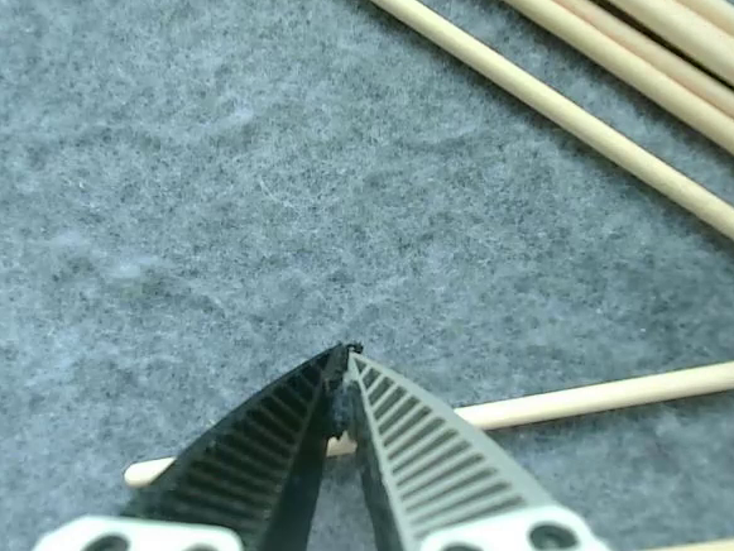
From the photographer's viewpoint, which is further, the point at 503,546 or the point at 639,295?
the point at 639,295

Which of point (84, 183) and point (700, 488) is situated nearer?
point (700, 488)

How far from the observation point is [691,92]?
0.423 ft

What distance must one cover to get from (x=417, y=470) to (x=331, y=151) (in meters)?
0.080

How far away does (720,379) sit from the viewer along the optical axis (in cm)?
12.1

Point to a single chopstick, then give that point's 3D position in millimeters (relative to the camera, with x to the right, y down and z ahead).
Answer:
(614, 393), at (53, 25, 123)

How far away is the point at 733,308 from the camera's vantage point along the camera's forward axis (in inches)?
4.97

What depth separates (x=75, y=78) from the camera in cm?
14.6

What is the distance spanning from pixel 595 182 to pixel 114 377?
0.123m

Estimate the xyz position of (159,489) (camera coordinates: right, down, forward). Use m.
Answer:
(-0.030, 0.031, 0.083)

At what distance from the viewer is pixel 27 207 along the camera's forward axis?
14.4 cm

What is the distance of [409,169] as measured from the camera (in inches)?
5.35

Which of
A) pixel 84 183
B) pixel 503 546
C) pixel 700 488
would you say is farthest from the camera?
pixel 84 183

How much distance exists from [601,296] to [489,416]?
0.122 feet

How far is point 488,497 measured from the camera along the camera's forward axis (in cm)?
8.0

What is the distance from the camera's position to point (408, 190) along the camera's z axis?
0.135 meters

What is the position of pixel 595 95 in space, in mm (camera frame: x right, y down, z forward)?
(53, -42, 133)

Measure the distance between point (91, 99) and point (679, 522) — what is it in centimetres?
17.0
